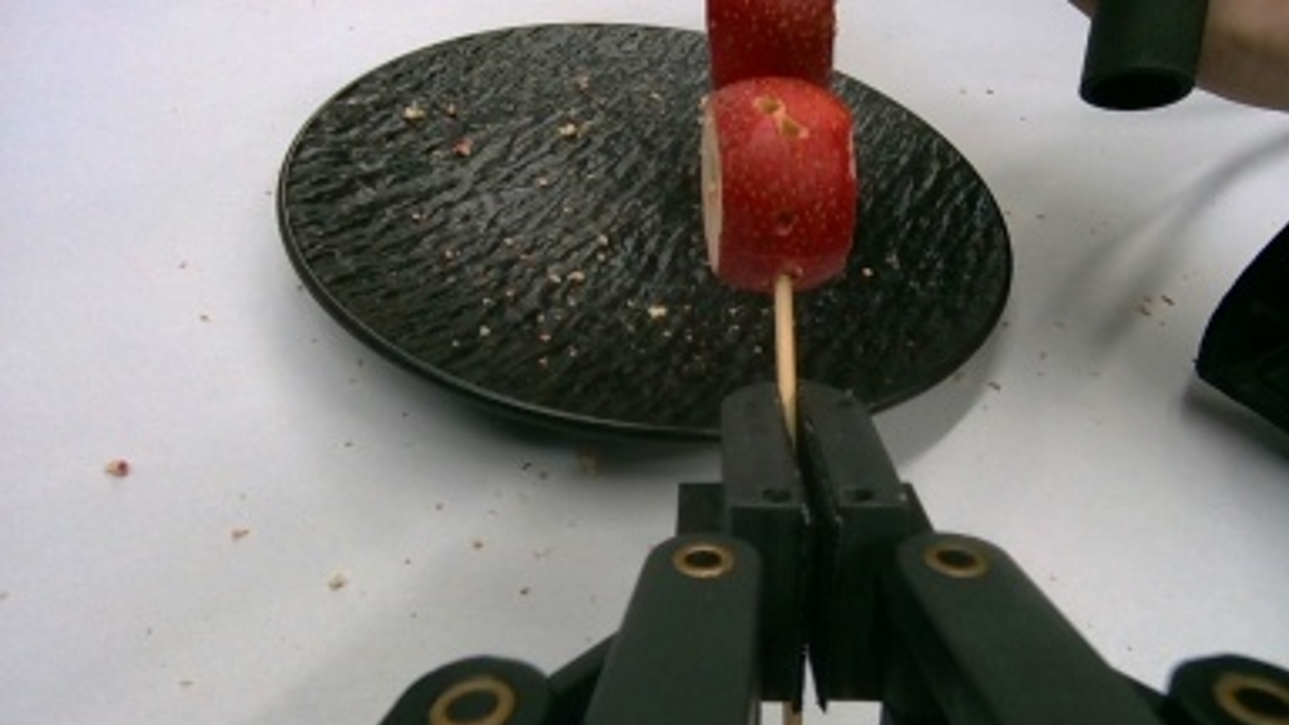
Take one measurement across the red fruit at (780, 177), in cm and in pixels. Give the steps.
Physical size ≈ 2.6 cm
Opposite edges: (780, 78), (780, 273)
Size in the image = 273 - 78 = 195 px
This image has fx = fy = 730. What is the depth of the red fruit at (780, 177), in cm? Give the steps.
Distance from the camera = focal length × physical size / size in the image = 730 × 2.6 / 195 = 9.7 cm
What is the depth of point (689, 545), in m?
0.073
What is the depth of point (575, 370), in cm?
16.6
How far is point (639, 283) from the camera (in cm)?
20.2
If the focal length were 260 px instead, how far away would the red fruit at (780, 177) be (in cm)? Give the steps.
Distance from the camera = focal length × physical size / size in the image = 260 × 2.6 / 195 = 3.5 cm
